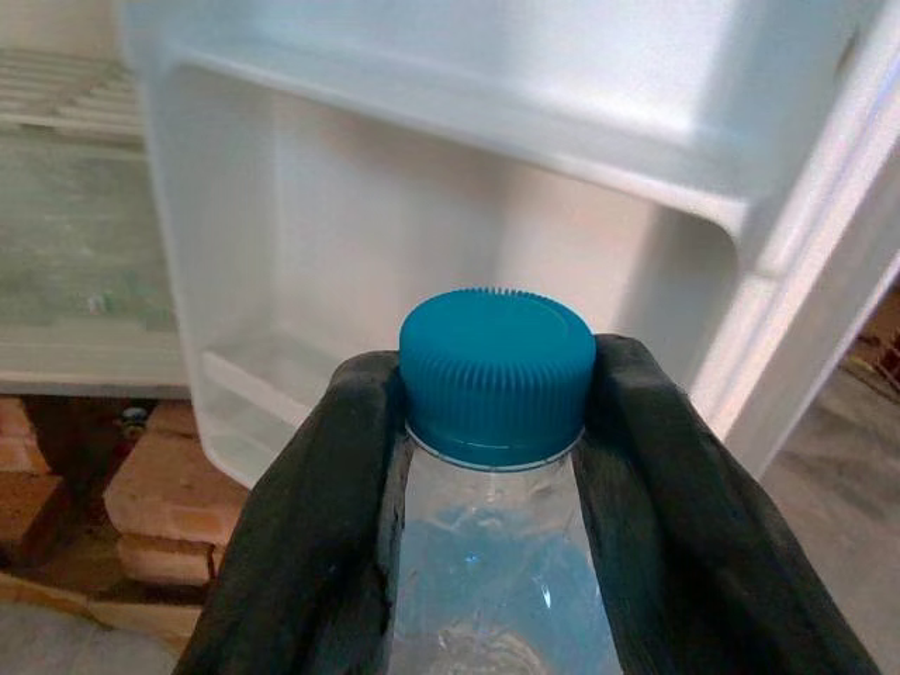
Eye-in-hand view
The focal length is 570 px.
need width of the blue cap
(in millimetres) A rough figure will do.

27mm

